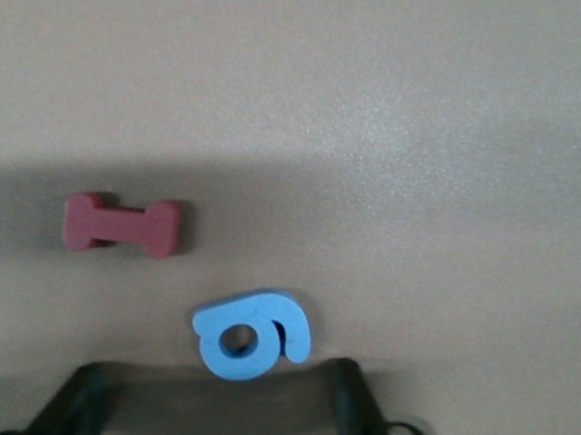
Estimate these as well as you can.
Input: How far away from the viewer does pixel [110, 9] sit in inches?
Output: 5.5 in.
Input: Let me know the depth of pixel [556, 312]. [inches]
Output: 6.3 in.
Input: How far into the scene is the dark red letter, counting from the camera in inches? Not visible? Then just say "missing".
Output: 5.4 in.
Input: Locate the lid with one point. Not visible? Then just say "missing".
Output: missing
